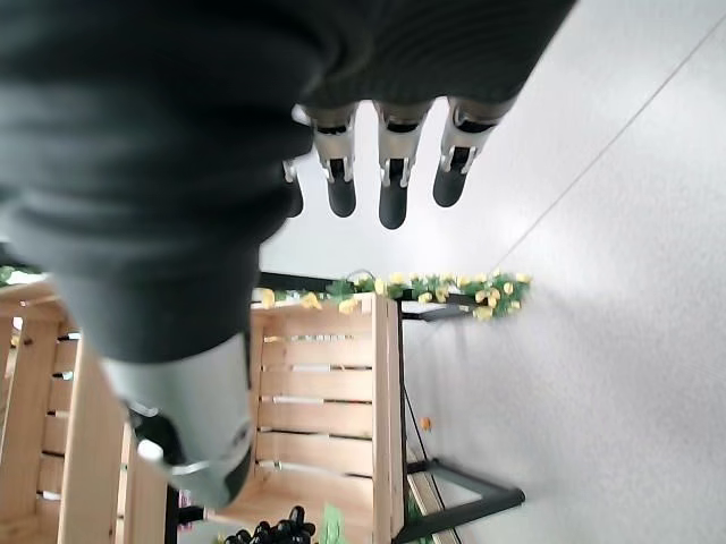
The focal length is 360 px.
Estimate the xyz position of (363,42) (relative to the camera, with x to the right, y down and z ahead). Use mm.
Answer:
(3, -43, 63)

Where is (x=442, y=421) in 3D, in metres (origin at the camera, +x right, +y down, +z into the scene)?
(0.264, 0.360, 0.981)

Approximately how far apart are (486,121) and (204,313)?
0.352 feet

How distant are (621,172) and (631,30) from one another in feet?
0.991

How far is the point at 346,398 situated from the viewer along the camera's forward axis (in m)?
0.706

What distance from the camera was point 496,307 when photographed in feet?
2.818

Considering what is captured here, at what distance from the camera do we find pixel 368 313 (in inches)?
27.94

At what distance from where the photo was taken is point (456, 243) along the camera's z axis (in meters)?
1.025

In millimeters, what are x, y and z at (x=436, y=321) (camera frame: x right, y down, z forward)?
(266, 94, 1058)

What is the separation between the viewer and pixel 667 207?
0.628 meters

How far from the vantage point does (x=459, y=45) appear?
0.070 m

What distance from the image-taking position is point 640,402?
62.3cm

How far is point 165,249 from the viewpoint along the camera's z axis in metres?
0.055

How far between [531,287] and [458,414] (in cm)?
37.6

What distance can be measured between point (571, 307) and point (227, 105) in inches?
33.31

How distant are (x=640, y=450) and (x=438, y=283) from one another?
45.4 cm

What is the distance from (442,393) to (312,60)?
103.1cm

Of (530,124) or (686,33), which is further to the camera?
(530,124)

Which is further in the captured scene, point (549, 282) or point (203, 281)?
point (549, 282)

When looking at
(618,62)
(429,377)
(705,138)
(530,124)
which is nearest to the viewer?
(705,138)

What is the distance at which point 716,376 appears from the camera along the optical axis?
0.543m

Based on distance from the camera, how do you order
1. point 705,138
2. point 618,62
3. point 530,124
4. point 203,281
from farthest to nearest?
1. point 530,124
2. point 618,62
3. point 705,138
4. point 203,281
